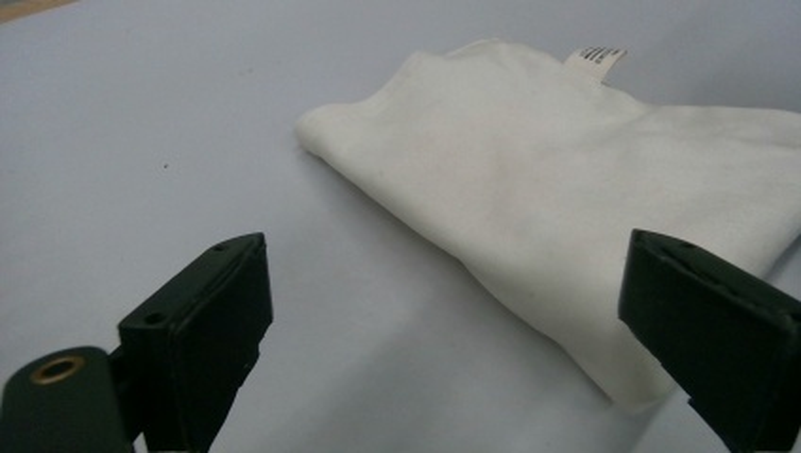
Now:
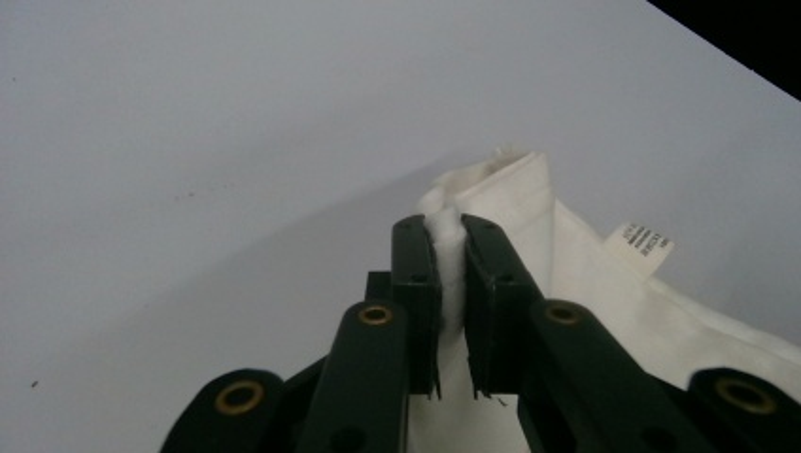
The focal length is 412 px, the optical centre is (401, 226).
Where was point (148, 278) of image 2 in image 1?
[230, 113]
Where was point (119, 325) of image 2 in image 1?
[215, 136]
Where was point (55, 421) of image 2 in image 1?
[183, 182]
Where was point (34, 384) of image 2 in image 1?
[166, 165]
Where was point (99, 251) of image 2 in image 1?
[196, 104]
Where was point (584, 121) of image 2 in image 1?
out of view
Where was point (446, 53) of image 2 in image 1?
out of view
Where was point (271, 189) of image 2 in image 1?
[308, 60]
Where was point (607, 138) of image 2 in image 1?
out of view
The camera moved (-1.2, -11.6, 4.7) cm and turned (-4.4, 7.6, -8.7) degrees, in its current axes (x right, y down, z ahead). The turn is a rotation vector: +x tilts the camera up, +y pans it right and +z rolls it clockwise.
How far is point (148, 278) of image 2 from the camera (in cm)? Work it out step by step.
In image 1: (230, 113)
Lens distortion: small
Corrected for the turn = (230, 113) rotated by (4.4, -7.6, 8.7) degrees = (180, 38)
Parallax in y = 38 − 278 = -240 px
Pixels from centre = 38 − 226 = -188 px
Depth = (focal length × move down − pixels from centre × move ahead) / parallax = (412 × (-11.6) − (-188) × 4.7) / (-240) = (-4779.2 − (-883.6)) / (-240) = -3895.6 / (-240) = 16.2 cm
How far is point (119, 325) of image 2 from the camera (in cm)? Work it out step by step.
In image 1: (215, 136)
Lens distortion: small
Corrected for the turn = (215, 136) rotated by (4.4, -7.6, 8.7) degrees = (160, 60)
Parallax in y = 60 − 325 = -265 px
Pixels from centre = 60 − 226 = -166 px
Depth = (focal length × move down − pixels from centre × move ahead) / parallax = (412 × (-11.6) − (-166) × 4.7) / (-265) = (-4779.2 − (-780.2)) / (-265) = -3999 / (-265) = 15.1 cm
